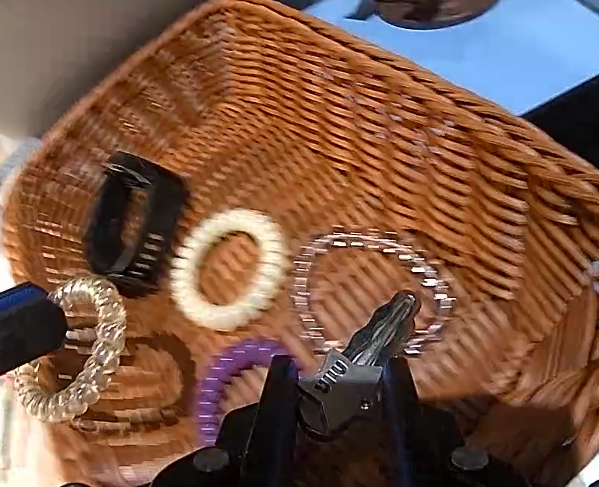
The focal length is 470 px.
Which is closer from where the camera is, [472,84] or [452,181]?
[452,181]

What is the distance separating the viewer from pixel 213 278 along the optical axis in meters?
0.201

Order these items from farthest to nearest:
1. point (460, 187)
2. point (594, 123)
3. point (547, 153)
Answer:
point (594, 123) → point (460, 187) → point (547, 153)

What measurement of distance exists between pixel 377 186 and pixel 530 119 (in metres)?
0.084

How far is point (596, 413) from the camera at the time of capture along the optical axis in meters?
0.086

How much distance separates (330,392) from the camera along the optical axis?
12.0 cm

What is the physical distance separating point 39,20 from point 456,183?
1.189ft

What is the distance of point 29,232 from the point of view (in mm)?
227

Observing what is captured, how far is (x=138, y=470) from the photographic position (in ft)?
0.491

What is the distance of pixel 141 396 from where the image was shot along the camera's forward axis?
178 mm

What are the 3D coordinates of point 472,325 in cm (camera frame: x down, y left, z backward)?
(2.9, -6.2, -15.9)

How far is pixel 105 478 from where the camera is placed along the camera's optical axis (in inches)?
5.41

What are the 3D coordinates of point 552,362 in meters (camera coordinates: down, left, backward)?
(0.037, -0.078, -0.126)

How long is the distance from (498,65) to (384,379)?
20.7 cm

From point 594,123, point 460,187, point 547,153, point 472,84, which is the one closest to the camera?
point 547,153

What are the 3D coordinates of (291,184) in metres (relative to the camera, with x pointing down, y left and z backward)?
(-0.028, 0.004, -0.225)

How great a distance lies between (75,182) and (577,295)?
0.270 metres

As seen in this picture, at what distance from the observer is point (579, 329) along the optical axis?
117 mm

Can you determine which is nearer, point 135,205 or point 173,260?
point 173,260

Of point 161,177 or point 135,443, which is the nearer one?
point 135,443

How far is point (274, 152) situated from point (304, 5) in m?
0.180

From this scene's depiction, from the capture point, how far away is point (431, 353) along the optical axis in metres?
0.159

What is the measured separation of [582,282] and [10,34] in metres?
0.435
